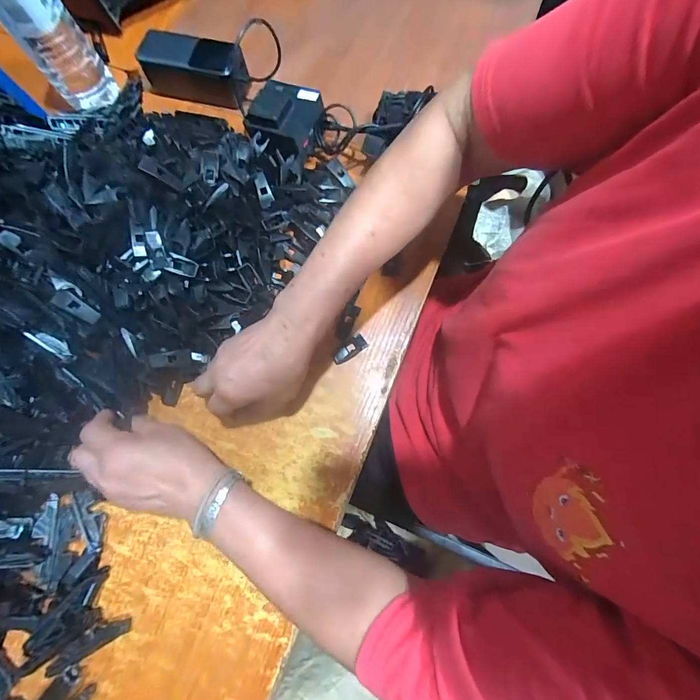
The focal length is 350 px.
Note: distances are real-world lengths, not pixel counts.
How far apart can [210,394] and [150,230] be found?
183 mm

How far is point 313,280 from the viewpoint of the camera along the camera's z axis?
30.2 centimetres

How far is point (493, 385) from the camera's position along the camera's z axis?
0.303 meters

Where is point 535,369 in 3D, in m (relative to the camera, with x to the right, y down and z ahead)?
(0.135, 0.014, 0.258)

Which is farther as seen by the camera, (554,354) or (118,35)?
(118,35)

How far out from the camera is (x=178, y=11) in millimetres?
549

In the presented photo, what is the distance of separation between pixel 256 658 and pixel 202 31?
0.854 meters

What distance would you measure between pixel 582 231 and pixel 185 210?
376mm

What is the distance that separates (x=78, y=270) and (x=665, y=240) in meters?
0.455

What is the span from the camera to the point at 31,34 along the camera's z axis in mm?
395

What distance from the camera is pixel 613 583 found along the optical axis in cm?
18.0

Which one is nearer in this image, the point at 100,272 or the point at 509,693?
the point at 509,693

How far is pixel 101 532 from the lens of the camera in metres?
0.360

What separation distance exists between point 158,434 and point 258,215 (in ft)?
0.861

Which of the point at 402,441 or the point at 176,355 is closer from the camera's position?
the point at 176,355

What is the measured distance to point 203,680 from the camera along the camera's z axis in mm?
335

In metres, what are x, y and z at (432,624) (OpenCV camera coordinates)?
(0.057, 0.189, 0.244)

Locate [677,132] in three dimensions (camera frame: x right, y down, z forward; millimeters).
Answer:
(162, -108, 175)

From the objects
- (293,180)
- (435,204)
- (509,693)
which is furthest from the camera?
(293,180)

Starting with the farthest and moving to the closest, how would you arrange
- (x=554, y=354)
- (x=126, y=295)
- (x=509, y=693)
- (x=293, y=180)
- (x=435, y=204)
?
(x=293, y=180)
(x=126, y=295)
(x=435, y=204)
(x=554, y=354)
(x=509, y=693)

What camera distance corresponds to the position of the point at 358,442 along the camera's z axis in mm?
378

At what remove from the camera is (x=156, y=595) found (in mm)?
354

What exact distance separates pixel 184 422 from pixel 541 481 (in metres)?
0.350
